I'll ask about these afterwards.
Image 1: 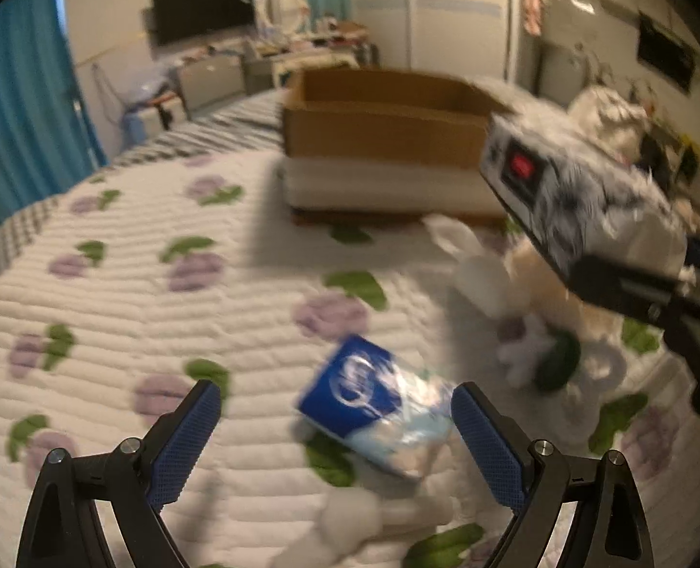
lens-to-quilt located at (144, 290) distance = 19.1 centimetres
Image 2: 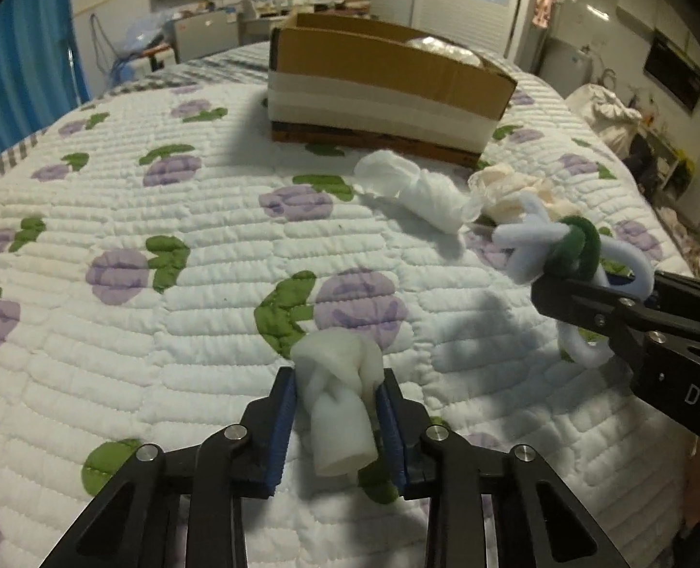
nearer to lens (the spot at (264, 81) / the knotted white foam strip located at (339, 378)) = the knotted white foam strip located at (339, 378)
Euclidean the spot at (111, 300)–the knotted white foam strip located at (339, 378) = 12.7 centimetres
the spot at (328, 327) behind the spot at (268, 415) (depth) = 5.3 centimetres
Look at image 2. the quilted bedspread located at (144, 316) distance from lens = 12.3 centimetres
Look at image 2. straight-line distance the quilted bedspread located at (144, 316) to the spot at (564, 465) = 21.9 centimetres
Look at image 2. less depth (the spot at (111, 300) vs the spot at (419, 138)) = the spot at (111, 300)
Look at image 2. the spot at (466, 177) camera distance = 25.5 centimetres
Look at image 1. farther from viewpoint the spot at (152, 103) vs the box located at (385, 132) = the spot at (152, 103)
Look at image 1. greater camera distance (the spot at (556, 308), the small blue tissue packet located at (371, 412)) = the spot at (556, 308)
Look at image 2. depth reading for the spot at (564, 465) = 9.3 centimetres
